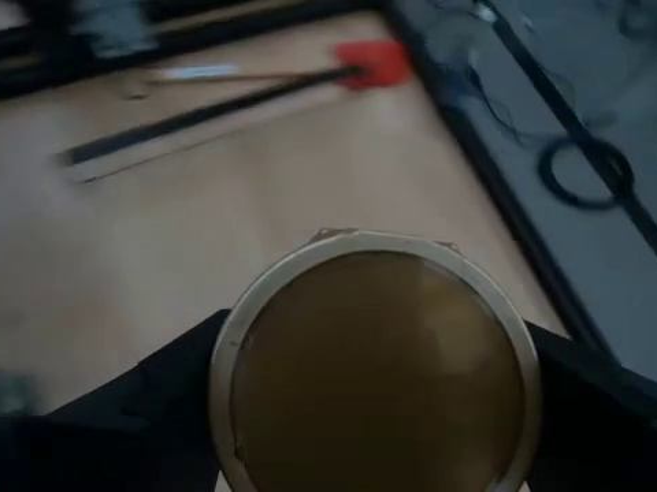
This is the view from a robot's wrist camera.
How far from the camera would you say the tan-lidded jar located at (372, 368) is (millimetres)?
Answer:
80 millimetres
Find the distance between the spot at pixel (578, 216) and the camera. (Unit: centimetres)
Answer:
144.5 centimetres
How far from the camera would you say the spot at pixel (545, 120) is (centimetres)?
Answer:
159.4 centimetres
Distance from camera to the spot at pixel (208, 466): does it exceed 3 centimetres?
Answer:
yes
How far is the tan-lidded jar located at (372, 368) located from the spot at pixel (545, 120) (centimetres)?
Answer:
175.8 centimetres
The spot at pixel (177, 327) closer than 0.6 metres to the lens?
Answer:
yes
